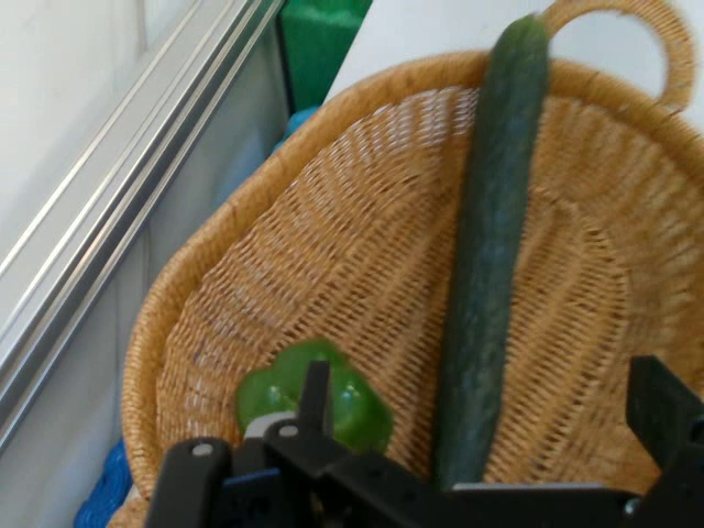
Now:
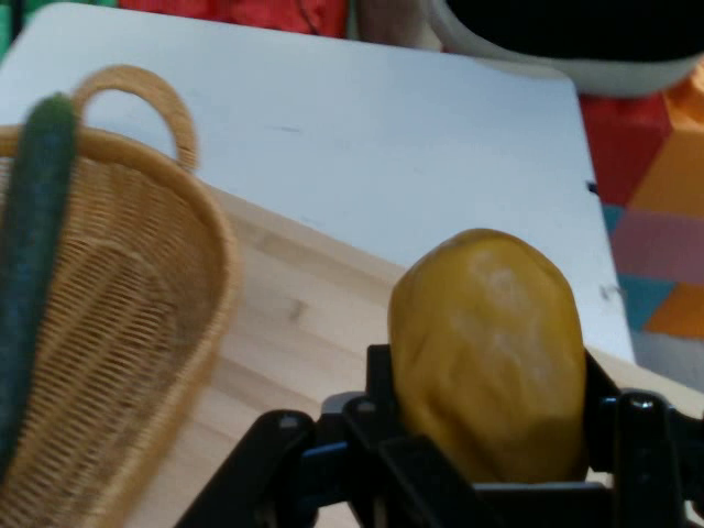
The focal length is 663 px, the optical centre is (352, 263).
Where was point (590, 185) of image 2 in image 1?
out of view
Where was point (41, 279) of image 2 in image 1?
[517, 227]
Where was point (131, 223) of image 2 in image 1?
[565, 168]
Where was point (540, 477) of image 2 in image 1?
out of view
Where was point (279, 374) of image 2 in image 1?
out of view
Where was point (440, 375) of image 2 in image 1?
out of view
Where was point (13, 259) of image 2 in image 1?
[493, 201]
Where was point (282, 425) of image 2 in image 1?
on the gripper
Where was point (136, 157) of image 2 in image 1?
[601, 93]
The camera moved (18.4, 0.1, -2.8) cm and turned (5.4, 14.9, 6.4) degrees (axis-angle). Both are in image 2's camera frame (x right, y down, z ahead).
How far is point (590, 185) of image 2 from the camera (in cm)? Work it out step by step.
In image 1: out of view, so can't triangulate
Estimated depth ≈ 64.2 cm
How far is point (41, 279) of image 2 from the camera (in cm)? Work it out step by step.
In image 1: (517, 227)
Lens distortion: small
With the camera's turn undone = (517, 227) rotated by (-5.4, -14.9, -6.4) degrees = (340, 282)
Parallax in x = 340 - 41 = 299 px
Pixels from centre = 340 - 352 = -12 px
Depth = (focal length · move right - pixels from centre · move ahead) / parallax = (663 · 18.4 - (-12) · (-2.8)) / 299 = (12199.2 - 33.6) / 299 = 12165.6 / 299 = 40.7 cm
